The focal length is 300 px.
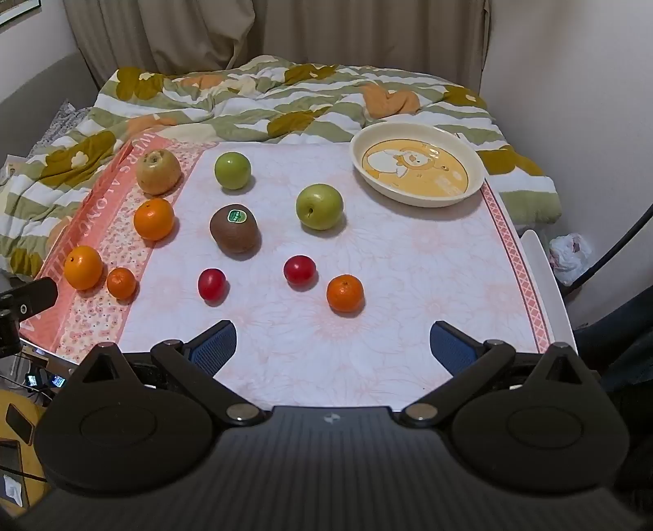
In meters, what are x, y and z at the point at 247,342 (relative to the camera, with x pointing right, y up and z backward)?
(-0.081, -0.088, -0.278)

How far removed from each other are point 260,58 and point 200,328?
139.6 cm

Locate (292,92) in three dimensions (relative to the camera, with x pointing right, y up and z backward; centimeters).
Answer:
(-14.2, 59.1, -101.6)

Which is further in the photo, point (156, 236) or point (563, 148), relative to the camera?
point (563, 148)

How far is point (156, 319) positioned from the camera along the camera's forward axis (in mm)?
290

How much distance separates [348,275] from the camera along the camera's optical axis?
0.295 m

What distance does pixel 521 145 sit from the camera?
0.972 meters

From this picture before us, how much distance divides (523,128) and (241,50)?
1298 mm

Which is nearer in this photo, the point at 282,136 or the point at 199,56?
the point at 282,136

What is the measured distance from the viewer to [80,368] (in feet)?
0.202

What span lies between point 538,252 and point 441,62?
4.732 feet

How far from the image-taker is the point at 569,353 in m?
0.067

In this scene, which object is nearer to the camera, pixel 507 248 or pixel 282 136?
pixel 507 248

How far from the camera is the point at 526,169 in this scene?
588 millimetres

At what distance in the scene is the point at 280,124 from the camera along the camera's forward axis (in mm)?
848

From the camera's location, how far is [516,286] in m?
0.309

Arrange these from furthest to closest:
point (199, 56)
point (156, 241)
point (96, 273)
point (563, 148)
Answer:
point (199, 56) → point (563, 148) → point (156, 241) → point (96, 273)

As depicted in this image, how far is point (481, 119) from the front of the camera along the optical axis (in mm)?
896

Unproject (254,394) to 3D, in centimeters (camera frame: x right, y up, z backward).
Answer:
(-6.8, -12.7, -24.6)

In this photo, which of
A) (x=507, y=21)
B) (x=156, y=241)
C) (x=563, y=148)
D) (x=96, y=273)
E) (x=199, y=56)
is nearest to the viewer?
(x=96, y=273)

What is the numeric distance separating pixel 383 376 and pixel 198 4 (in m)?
1.571

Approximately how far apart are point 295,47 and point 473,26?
89.3 cm

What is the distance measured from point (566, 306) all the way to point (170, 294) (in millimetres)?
1004
